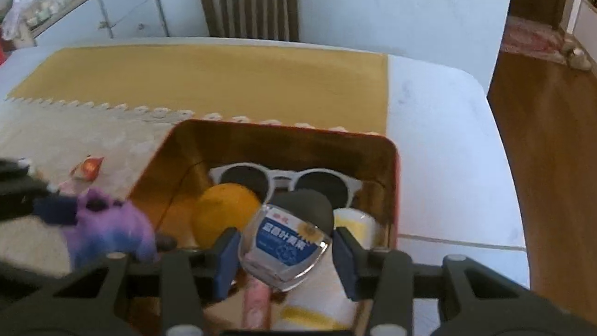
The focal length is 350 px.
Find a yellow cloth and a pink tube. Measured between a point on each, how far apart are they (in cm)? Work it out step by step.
Yellow cloth: pixel (211, 73), depth ≈ 44.4 cm
Pink tube: pixel (255, 306), depth ≈ 20.4 cm
Offset in the image plane ≈ 22.0 cm
Depth offset = 44.4 - 20.4 = 24.0 cm
Straight-line distance = sqrt(offset in the image plane^2 + depth offset^2) = sqrt(22.0^2 + 24.0^2) = 32.6 cm
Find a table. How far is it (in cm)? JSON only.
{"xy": [440, 107], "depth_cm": 36.5}
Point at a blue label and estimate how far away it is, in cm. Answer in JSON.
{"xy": [289, 243], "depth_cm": 13.8}
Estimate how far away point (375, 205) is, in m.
0.267
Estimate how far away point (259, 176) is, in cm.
27.0
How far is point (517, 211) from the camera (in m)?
0.258
